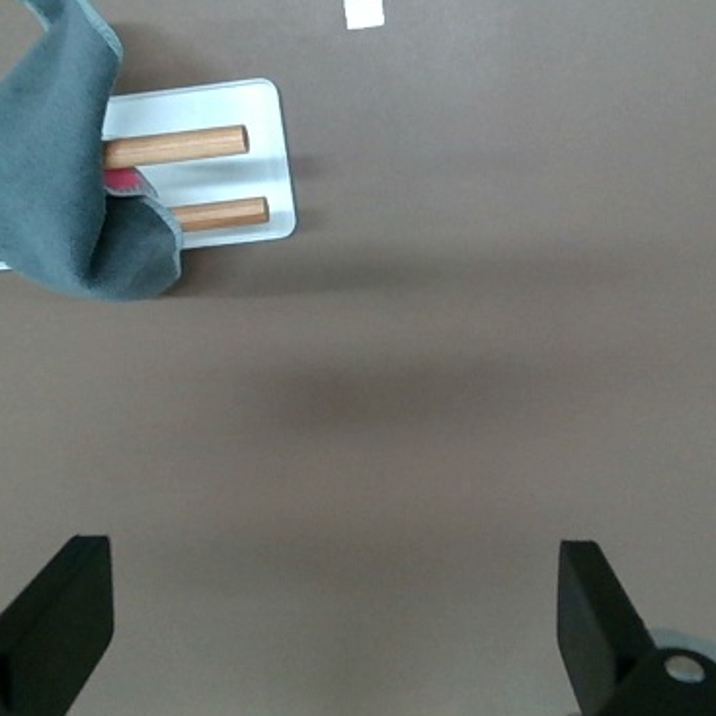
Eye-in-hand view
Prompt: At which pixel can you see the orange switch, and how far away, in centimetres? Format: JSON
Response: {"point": null, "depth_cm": null}

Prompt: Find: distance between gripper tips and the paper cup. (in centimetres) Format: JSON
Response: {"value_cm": null}

